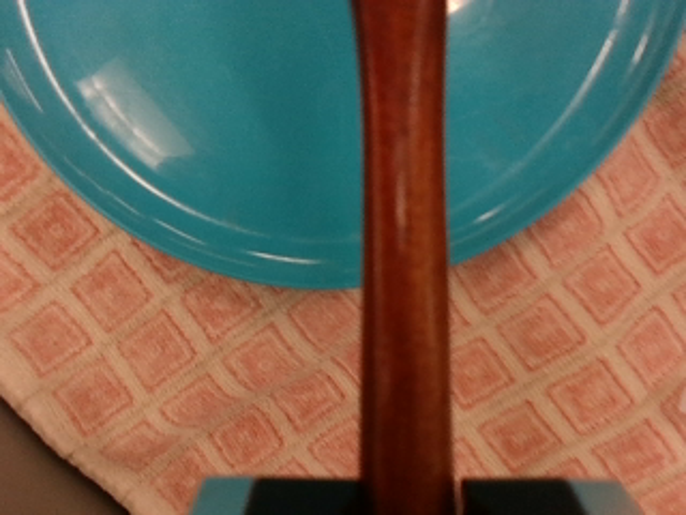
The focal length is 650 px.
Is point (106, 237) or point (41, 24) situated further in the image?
point (106, 237)

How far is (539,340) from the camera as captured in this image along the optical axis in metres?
0.181

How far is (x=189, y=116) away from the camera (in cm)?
16.6

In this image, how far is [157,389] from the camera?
0.186 m

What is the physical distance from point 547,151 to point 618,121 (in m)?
0.018

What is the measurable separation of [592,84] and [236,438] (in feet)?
0.454

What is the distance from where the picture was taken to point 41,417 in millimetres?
187

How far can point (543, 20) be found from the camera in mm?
163

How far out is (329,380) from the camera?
192 mm

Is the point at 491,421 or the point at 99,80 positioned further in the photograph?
the point at 491,421

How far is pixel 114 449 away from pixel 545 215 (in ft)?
0.450

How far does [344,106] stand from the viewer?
0.167 meters

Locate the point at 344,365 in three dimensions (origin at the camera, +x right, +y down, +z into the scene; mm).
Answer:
(-3, 32, 191)

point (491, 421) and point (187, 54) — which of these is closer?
point (187, 54)

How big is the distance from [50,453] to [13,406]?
18mm

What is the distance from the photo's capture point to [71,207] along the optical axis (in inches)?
7.02

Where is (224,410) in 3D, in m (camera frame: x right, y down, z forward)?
(-0.038, 0.045, 0.190)

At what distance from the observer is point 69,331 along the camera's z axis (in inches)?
7.31

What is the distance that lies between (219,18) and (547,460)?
5.83 inches

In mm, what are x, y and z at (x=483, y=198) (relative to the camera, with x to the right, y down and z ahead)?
(34, -15, 170)

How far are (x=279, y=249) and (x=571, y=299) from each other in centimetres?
8.0
